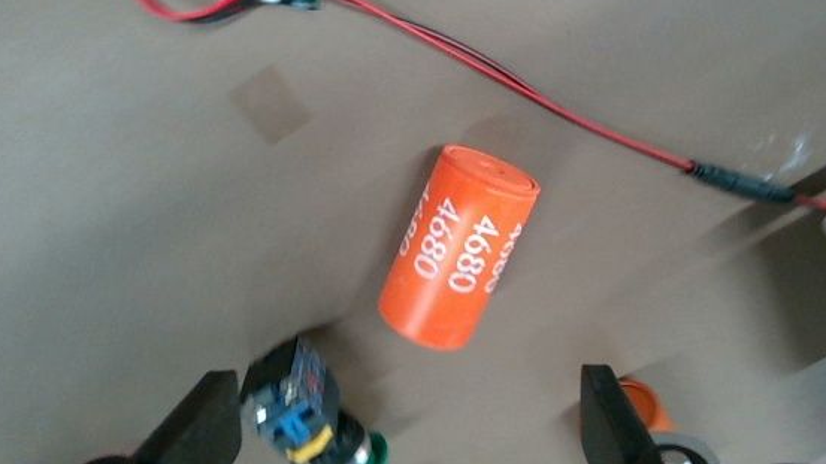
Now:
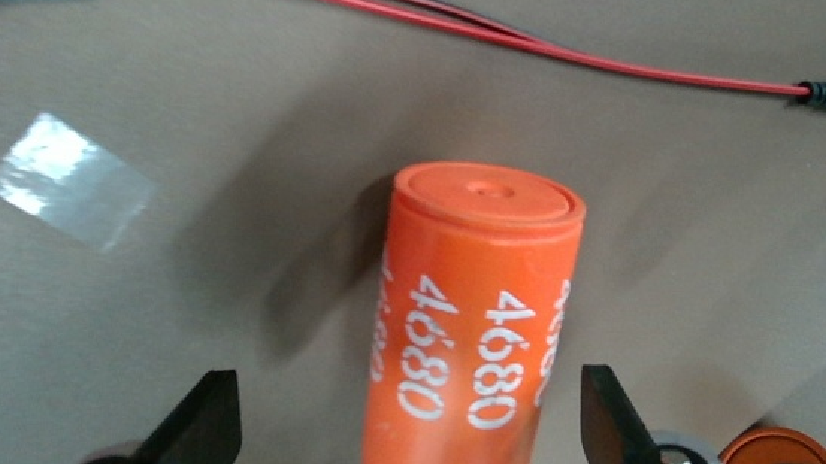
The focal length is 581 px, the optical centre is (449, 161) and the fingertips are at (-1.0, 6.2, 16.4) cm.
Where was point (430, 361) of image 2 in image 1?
[437, 245]
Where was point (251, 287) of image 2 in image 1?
[342, 189]
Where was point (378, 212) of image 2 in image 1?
[425, 167]
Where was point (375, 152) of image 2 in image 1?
[433, 133]
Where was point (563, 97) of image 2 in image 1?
[547, 131]
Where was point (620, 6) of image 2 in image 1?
[592, 89]
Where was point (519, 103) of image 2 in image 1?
[520, 128]
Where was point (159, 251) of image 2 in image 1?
[300, 153]
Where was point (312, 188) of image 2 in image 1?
[394, 143]
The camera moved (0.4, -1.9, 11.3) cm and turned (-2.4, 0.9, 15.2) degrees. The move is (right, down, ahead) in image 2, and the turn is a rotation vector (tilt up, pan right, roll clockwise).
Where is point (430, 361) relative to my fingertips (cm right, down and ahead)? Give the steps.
Same point in image 1: (437, 245)
Lens distortion: small
Corrected for the turn = (437, 245) rotated by (2.4, -0.9, -15.2) degrees = (447, 222)
Parallax in y = 222 − 361 = -139 px
Pixels from centre = 222 − 161 = 61 px
Depth = (focal length × move down − pixels from centre × move ahead) ÷ parallax = (581 × (-1.9) − 61 × 11.3) ÷ (-139) = (-1103.9 − 689.3) ÷ (-139) = -1793.2 ÷ (-139) = 12.9 cm
Right of the camera = (x − centre x) × depth ÷ focal length = (430 − 449) × 12.9 ÷ 581 = -0.4 cm
Down from the camera = (y − centre y) × depth ÷ focal length = (361 − 161) × 12.9 ÷ 581 = 4.4 cm
From the fingertips = (right, down, depth) − fingertips = (-0.4, 4.4, 12.9) − (-1.0, 6.2, 16.4) = (0.6, -1.8, -3.5) cm
Between the fingers? no
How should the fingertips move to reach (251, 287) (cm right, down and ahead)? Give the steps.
Same point in image 1: (342, 189)
Lens distortion: small
Corrected for the turn = (342, 189) rotated by (2.4, -0.9, -15.2) degrees = (341, 193)
Parallax in y = 193 − 287 = -94 px
Pixels from centre = 193 − 161 = 32 px
Depth = (focal length × move down − pixels from centre × move ahead) ÷ parallax = (581 × (-1.9) − 32 × 11.3) ÷ (-94) = (-1103.9 − 361.6) ÷ (-94) = -1465.5 ÷ (-94) = 15.6 cm
Right of the camera = (x − centre x) × depth ÷ focal length = (251 − 449) × 15.6 ÷ 581 = -5.3 cm
Down from the camera = (y − centre y) × depth ÷ focal length = (287 − 161) × 15.6 ÷ 581 = 3.4 cm
From the fingertips = (right, down, depth) − fingertips = (-5.3, 3.4, 15.6) − (-1.0, 6.2, 16.4) = (-4.3, -2.8, -0.8) cm
Between the fingers? no
